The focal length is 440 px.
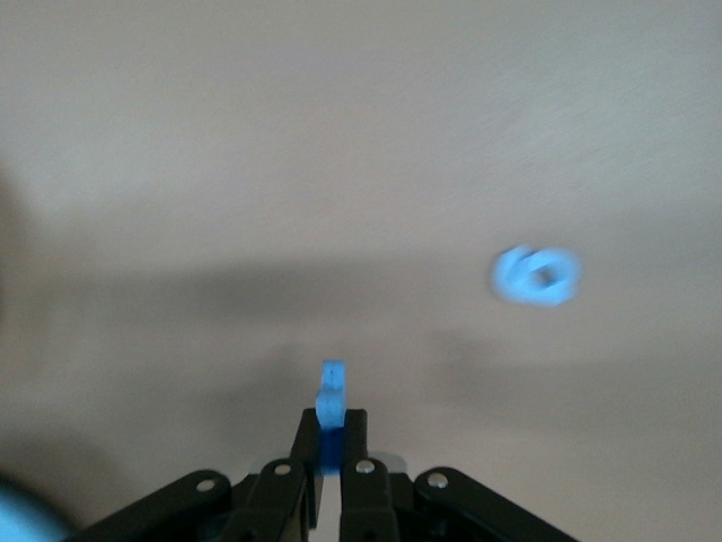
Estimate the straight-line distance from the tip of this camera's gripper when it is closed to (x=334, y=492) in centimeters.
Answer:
9.6

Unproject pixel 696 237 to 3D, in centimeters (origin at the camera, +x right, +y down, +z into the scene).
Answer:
(15.3, -1.6, 19.9)

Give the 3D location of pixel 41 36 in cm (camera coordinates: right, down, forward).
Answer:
(-16.2, -11.9, 21.8)

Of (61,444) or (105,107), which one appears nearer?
(105,107)

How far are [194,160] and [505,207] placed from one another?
0.155m

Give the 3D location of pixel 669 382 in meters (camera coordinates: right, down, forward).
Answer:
(0.147, 0.053, 0.208)

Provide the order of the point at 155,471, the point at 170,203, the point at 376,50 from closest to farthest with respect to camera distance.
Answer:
the point at 376,50 < the point at 170,203 < the point at 155,471

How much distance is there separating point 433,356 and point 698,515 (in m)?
0.152

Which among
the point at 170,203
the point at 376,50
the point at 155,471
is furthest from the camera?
the point at 155,471

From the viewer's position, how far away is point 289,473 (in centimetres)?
11.4

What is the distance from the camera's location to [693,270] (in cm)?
20.1

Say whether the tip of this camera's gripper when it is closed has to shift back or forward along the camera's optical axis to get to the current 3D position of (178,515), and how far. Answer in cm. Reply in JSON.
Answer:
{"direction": "back", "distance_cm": 6.6}

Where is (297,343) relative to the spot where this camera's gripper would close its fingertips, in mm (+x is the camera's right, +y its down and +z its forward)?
(-24, -23, 62)

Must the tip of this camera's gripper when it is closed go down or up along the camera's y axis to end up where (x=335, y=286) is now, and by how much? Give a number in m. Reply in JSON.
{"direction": "up", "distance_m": 0.053}

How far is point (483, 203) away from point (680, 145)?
0.090 metres

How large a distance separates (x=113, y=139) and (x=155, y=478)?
0.188 metres

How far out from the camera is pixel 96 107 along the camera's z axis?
22.0cm

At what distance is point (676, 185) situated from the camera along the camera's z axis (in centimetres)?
19.7

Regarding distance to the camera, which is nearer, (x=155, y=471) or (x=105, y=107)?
(x=105, y=107)

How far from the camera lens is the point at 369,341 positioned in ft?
0.726

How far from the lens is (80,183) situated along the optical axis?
22.7cm

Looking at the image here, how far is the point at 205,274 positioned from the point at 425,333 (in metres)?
0.117

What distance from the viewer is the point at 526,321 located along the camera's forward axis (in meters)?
0.212

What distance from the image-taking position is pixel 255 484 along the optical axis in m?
0.111

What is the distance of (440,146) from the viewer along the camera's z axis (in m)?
0.205

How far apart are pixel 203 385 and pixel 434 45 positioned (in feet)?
0.679

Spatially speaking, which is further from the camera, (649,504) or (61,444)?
(61,444)
